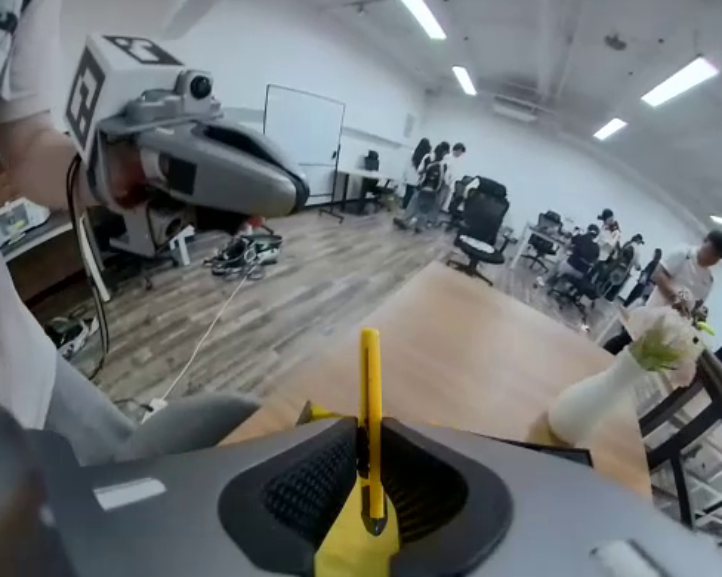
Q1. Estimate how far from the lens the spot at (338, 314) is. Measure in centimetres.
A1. 169.5 centimetres.

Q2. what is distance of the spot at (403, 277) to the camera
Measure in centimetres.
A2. 238.0 centimetres.

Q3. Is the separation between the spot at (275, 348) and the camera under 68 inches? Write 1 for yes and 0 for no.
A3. 1

